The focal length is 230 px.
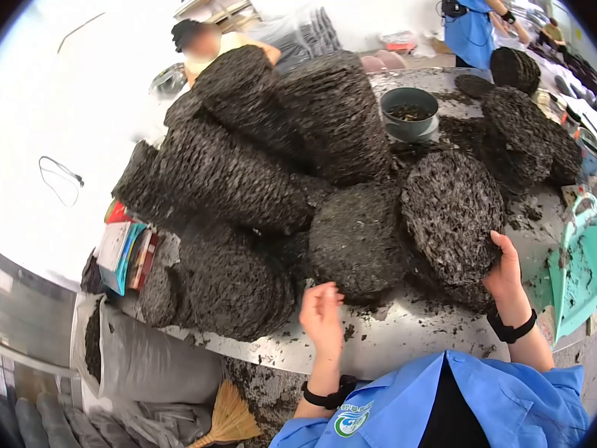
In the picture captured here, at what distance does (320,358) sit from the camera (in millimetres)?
335

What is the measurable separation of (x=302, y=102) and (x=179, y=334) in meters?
0.792

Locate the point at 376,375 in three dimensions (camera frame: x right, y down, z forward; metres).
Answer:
(0.170, 0.326, 0.398)

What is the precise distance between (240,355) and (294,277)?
0.881 ft

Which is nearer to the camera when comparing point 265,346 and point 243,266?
point 243,266

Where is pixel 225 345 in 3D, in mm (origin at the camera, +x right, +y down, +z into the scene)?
(-207, 343, 565)

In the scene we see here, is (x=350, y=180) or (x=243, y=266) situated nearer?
(x=243, y=266)

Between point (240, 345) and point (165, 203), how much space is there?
1.526 ft

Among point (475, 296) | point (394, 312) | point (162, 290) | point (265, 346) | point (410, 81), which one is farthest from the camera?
point (410, 81)

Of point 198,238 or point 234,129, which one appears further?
point 198,238

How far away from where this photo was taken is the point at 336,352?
13.13 inches

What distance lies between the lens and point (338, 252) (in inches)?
16.41

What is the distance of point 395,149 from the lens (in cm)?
62.1

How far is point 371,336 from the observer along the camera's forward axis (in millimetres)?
446

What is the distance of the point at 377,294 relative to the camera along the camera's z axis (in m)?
0.395

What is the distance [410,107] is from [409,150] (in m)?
0.214

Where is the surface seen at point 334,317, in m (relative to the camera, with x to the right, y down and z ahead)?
(0.058, 0.148, 0.345)

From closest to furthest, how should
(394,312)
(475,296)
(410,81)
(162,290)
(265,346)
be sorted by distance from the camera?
(475,296) < (394,312) < (265,346) < (162,290) < (410,81)

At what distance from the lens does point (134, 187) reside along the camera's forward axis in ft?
1.725

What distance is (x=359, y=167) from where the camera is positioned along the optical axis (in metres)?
0.522

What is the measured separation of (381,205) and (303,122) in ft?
0.749

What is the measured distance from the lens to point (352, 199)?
42.0cm

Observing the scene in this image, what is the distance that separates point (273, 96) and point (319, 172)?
0.229 metres
